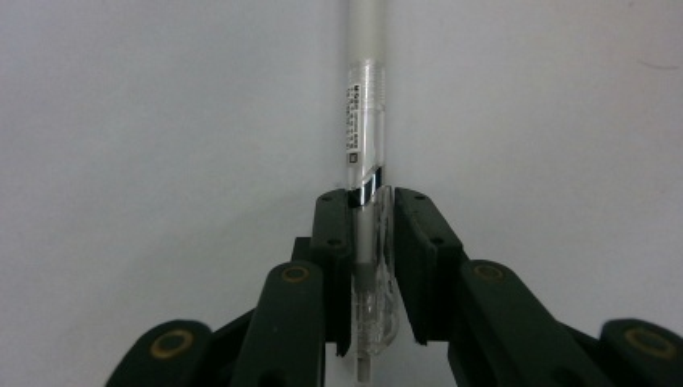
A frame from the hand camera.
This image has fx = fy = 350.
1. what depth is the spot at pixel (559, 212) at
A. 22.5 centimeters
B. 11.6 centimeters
B. 11.6 centimeters
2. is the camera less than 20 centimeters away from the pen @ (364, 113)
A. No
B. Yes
B. Yes
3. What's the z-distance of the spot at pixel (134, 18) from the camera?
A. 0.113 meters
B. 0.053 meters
A. 0.113 meters
